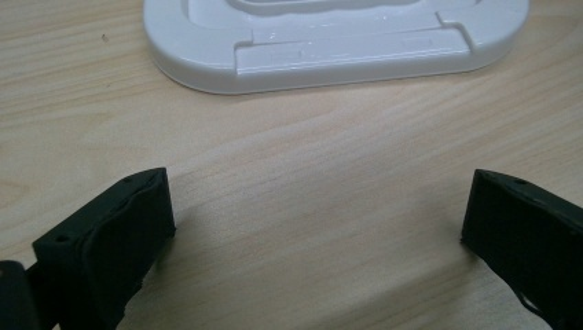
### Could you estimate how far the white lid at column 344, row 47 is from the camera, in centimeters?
11.8 cm

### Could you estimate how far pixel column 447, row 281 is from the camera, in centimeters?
9.0 cm

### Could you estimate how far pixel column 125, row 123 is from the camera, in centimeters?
11.5 cm

